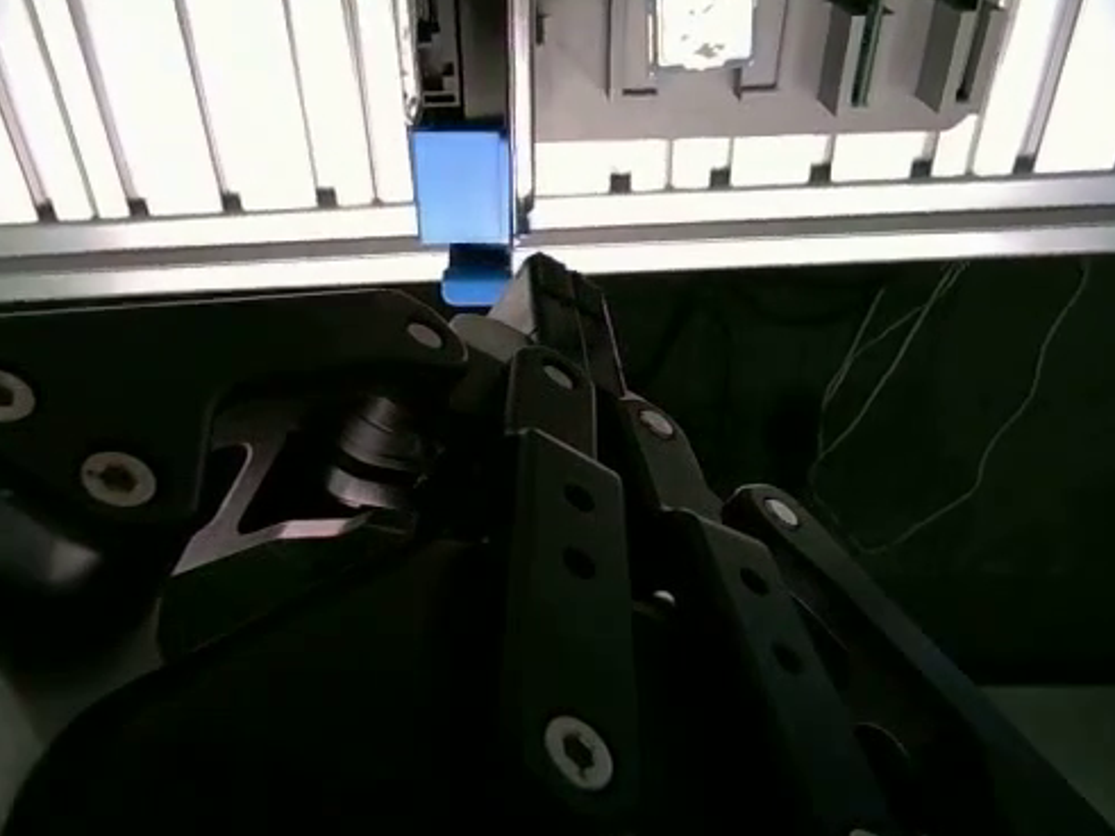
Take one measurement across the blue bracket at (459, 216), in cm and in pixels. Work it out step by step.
Physical span ≈ 2.1 cm
Opposite edges: (419, 220), (512, 213)
Span in the image = √((512 − 419)² + (220 − 213)²) = 93 px
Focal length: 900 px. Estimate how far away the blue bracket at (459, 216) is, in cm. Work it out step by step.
Depth = focal length × physical span / span in the image = 900 × 2.1 / 93 = 20.3 cm
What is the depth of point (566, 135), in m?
0.345
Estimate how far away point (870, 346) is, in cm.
138.5
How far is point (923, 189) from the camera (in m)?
0.361
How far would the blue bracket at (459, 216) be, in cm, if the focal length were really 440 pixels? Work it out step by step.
Depth = focal length × physical span / span in the image = 440 × 2.1 / 93 = 9.9 cm
